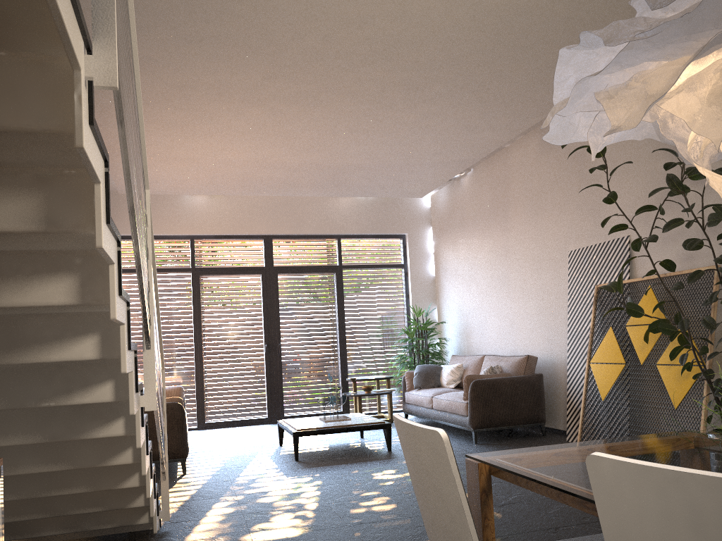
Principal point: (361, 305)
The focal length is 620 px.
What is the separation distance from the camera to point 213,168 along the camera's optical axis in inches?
307

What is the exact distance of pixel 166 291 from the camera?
932cm

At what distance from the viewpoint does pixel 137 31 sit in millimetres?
4398

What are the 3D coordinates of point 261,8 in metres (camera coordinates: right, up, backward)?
(-0.66, 1.99, -4.19)

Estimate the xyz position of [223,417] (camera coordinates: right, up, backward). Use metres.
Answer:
(-2.07, -1.70, -9.41)

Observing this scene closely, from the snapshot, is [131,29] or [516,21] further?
[516,21]

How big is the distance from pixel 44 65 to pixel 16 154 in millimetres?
253

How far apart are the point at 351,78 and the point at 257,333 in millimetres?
5126

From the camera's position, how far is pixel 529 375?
22.8ft

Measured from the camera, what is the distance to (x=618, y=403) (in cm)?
562

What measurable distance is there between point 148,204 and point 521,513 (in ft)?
9.57

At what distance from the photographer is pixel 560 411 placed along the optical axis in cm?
701

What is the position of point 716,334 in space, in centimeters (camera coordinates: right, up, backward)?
(281, -24, -494)

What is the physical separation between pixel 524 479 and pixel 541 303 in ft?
18.4

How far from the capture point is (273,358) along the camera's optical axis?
9.61 m

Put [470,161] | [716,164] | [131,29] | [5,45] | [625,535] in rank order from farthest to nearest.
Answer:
[470,161] > [716,164] > [131,29] > [5,45] > [625,535]

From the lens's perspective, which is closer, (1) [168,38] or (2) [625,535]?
(2) [625,535]

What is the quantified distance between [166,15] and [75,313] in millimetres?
2872

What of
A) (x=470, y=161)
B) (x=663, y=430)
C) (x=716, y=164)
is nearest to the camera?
(x=716, y=164)

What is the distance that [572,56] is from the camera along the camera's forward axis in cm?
165

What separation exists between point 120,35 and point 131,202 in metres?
0.50

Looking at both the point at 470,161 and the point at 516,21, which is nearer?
the point at 516,21

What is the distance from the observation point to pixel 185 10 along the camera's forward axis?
4168 millimetres
